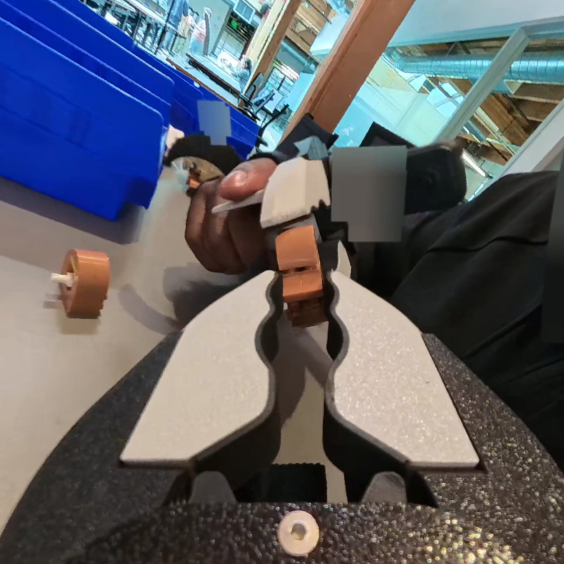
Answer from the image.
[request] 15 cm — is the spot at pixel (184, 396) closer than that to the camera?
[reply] Yes
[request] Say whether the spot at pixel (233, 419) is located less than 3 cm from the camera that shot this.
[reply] No
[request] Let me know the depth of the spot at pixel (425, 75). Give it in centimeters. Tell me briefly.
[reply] Its depth is about 455.2 cm.
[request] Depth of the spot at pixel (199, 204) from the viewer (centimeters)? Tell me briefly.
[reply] It's 25.2 cm away.
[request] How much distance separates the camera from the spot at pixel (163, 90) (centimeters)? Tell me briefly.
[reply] I'd estimate 42.8 cm.
